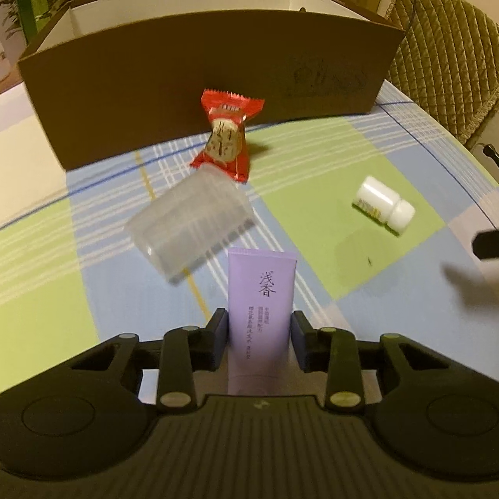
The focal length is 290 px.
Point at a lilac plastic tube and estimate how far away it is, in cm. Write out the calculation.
Location: (260, 290)
Edge pixels: (229, 321), (290, 322)
Size in pixels = √((290 − 229)² + (322 − 321)²) = 61 px
True size ≈ 2.8 cm
Depth = focal length × true size / size in pixels = 290 × 2.8 / 61 = 13.3 cm
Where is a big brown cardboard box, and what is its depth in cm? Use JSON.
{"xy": [116, 76], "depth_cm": 16.4}
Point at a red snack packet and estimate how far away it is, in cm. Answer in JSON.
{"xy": [228, 111], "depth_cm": 20.2}
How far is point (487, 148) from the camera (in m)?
0.377
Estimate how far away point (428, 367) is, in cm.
7.3
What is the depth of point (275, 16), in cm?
16.7
